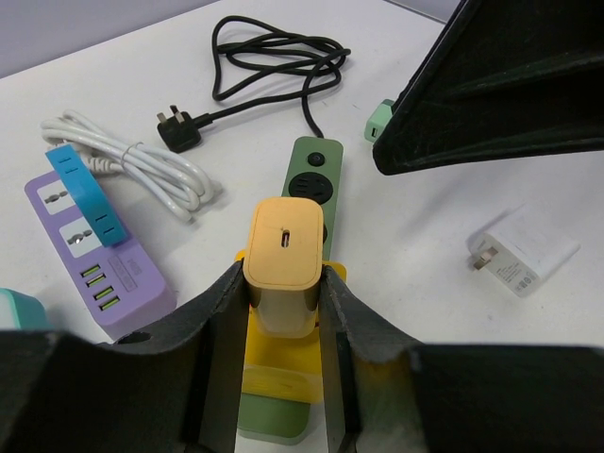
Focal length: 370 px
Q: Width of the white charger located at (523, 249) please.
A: approx. 5.2 cm
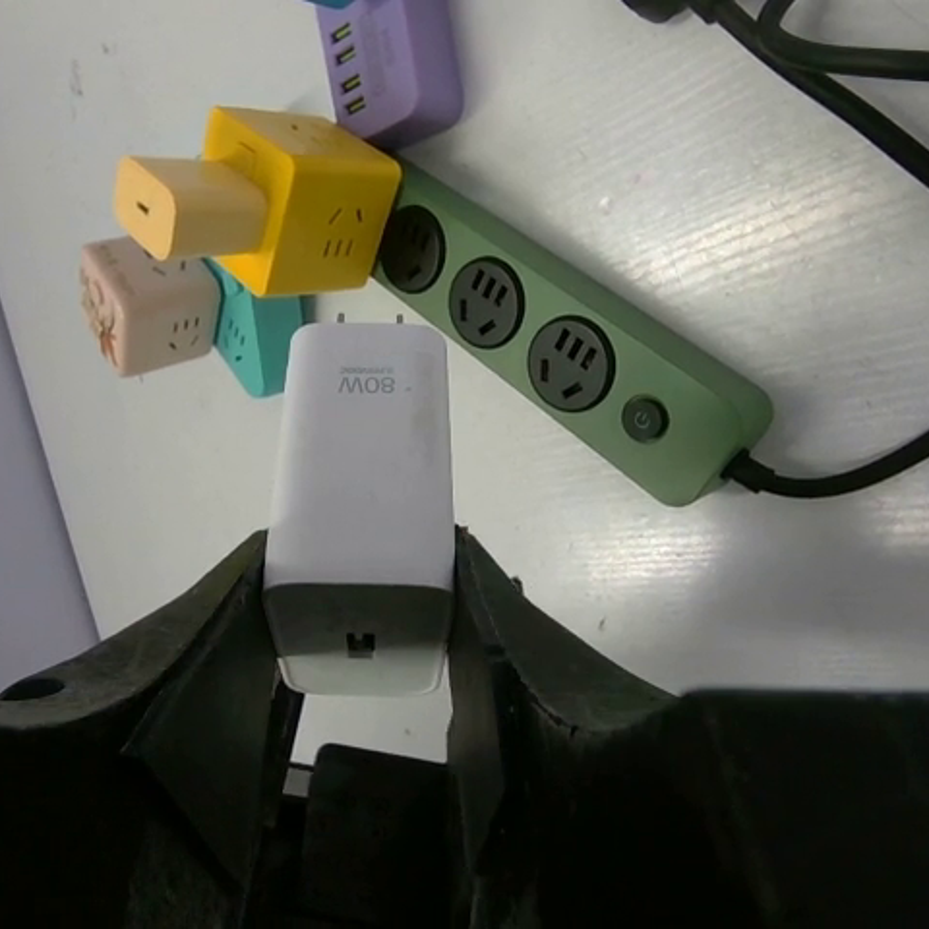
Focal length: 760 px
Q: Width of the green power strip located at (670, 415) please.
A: approx. 5.1 cm
